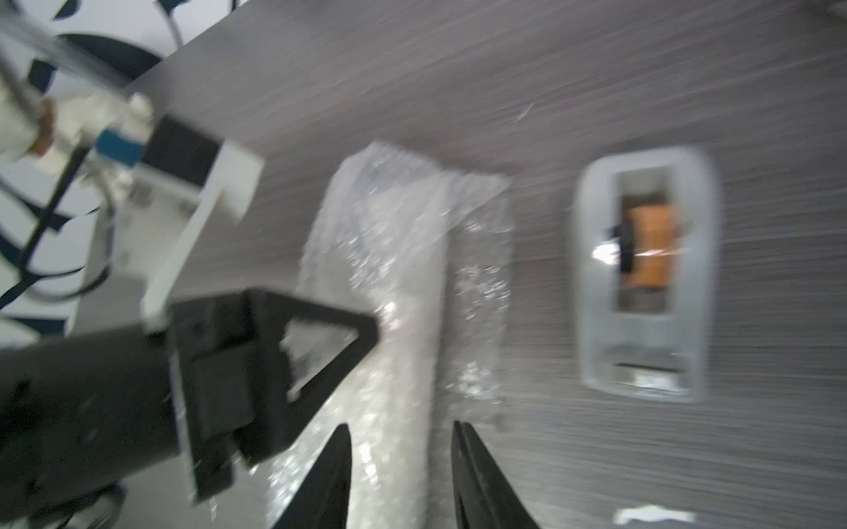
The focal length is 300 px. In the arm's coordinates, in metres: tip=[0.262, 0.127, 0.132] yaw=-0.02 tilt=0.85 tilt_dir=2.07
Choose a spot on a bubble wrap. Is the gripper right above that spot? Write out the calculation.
Bubble wrap: at (395, 203)
Where the gripper would land: (499, 390)
Error right in the image: about -0.044 m
Error up in the image: about 0.108 m
Image right, in the arm's axes = (cos(yaw), sin(yaw)) = (cos(-0.02), sin(-0.02)) = (1.000, -0.020)
Image up, in the arm's axes = (-sin(yaw), cos(yaw)) = (0.020, 1.000)
Move = error right * image right + error up * image up = -0.044 * (1.000, -0.020) + 0.108 * (0.020, 1.000) = (-0.042, 0.109) m
Goal = tip + move = (0.262, 0.127) + (-0.042, 0.109) = (0.220, 0.236) m
Length of the move = sqrt((-0.042)^2 + 0.109^2) = 0.117 m
Lined up (within 0.02 m)? 0.117 >= 0.02, so no
